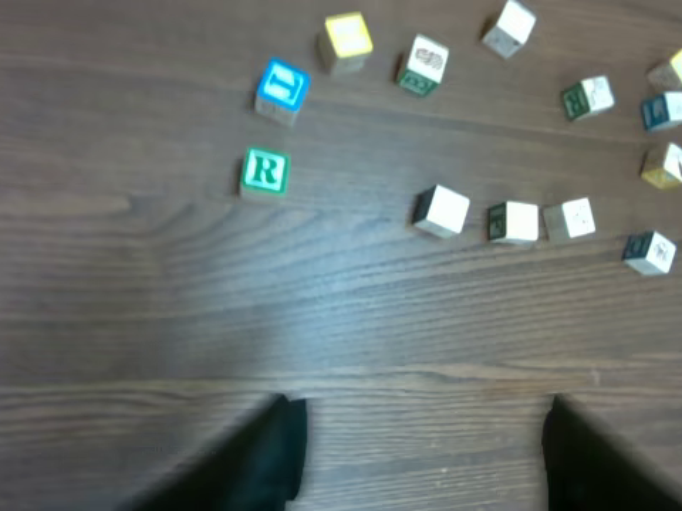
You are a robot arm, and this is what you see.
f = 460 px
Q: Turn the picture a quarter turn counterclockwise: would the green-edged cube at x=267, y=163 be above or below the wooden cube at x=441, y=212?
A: below
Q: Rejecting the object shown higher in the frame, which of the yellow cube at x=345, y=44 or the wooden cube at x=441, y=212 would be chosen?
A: the wooden cube
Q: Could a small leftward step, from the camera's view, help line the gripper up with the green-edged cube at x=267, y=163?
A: yes
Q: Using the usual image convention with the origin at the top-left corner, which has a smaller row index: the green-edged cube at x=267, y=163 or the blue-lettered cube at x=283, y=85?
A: the blue-lettered cube
